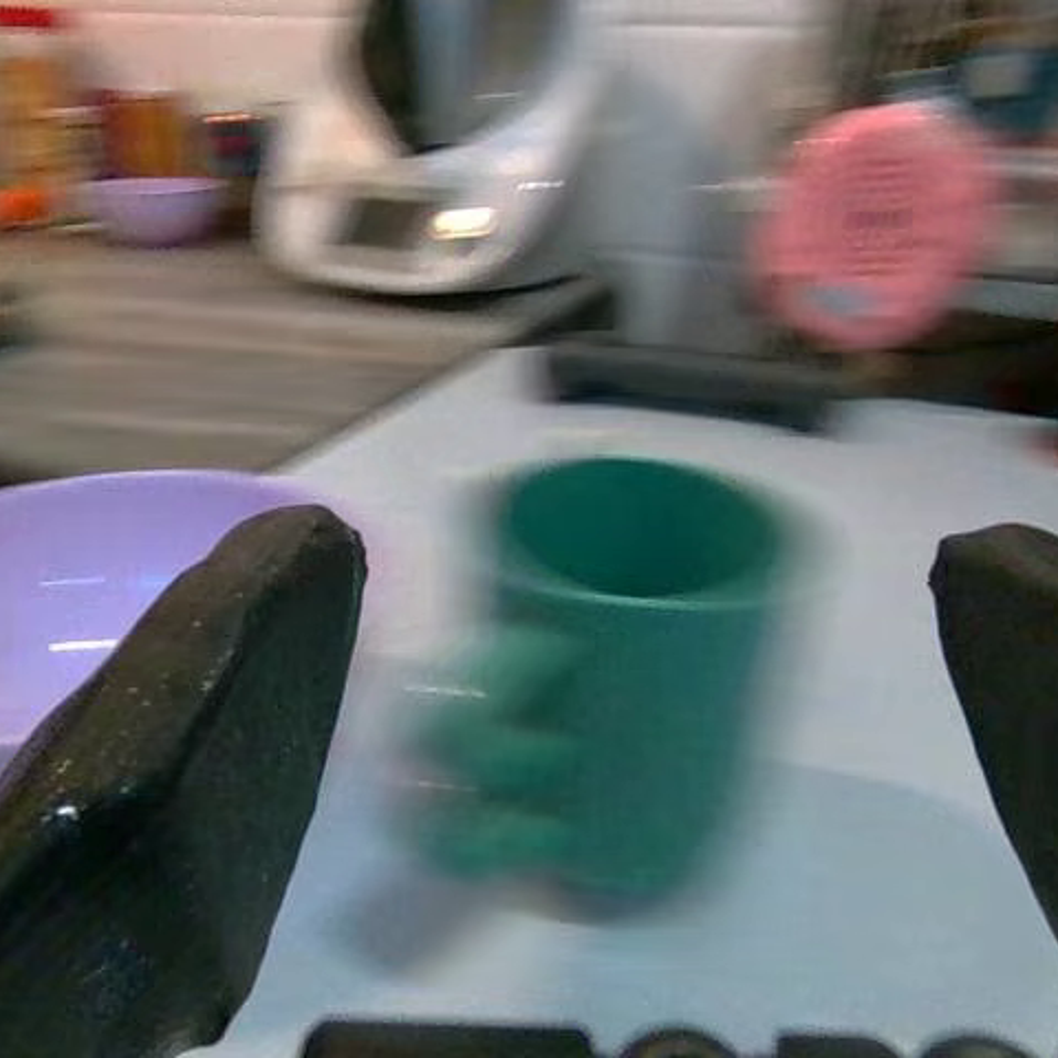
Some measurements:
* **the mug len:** 11.1 centimeters
